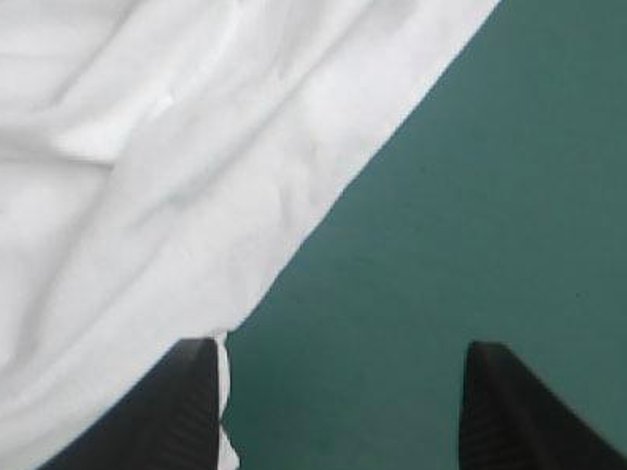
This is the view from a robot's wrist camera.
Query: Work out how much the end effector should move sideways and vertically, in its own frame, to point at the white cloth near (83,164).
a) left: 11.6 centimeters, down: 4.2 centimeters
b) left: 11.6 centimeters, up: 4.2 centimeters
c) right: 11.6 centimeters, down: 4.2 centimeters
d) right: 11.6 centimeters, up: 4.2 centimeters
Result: a
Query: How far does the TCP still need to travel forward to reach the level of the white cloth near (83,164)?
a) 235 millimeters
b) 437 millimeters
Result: a
